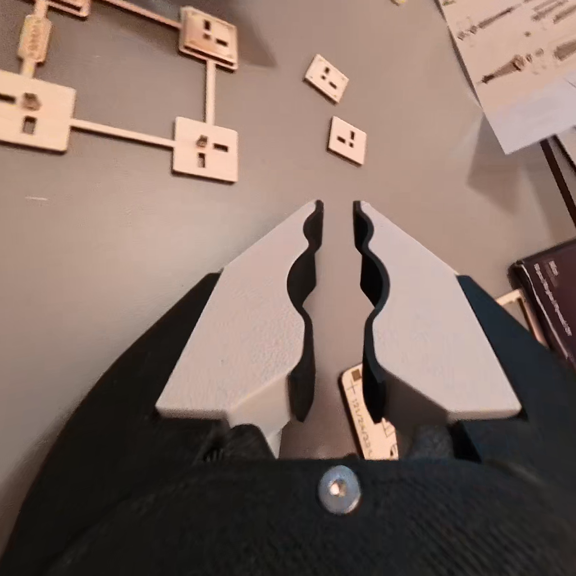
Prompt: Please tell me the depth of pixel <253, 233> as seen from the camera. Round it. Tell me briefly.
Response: Pixel <253, 233> has a depth from the camera of 6 inches.

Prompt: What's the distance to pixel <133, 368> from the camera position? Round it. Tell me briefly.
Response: The z-distance from the camera to pixel <133, 368> is 3 inches.

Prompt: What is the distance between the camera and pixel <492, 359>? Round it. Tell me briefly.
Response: The distance between the lens and pixel <492, 359> is 3 inches.

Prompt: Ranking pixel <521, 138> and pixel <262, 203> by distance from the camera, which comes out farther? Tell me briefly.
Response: For pixel <521, 138> versus pixel <262, 203>, the deeper object is pixel <521, 138>.

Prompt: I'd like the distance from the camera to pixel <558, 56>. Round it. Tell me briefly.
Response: Seen from the camera, pixel <558, 56> lies at a depth of 9 inches.

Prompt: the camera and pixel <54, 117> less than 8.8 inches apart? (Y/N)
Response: Y

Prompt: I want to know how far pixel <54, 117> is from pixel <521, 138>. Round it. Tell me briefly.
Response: The distance separating pixel <54, 117> and pixel <521, 138> is roughly 10 inches.

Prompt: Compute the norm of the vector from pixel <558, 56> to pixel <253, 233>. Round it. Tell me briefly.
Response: Going straight from pixel <558, 56> to pixel <253, 233> covers 11 inches.

